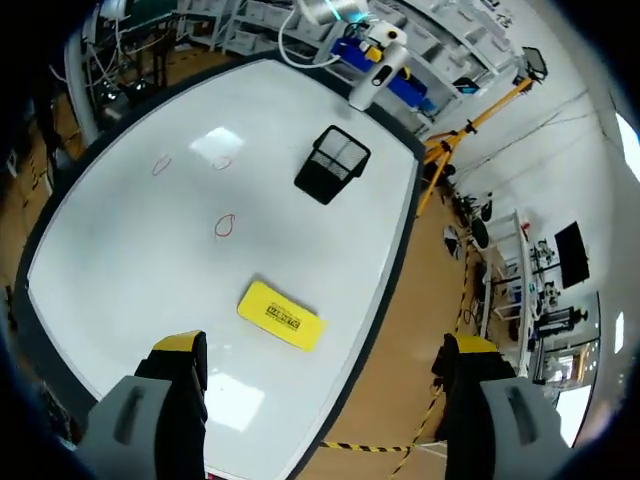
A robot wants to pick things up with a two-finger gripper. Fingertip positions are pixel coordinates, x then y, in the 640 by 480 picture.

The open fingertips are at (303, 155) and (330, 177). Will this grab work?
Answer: No

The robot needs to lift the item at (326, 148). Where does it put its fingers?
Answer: [[301, 159], [354, 186]]

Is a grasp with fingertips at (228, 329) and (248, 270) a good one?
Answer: No

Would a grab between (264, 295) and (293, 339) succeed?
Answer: No

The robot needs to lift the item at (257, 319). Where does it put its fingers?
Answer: [[266, 340], [291, 295]]

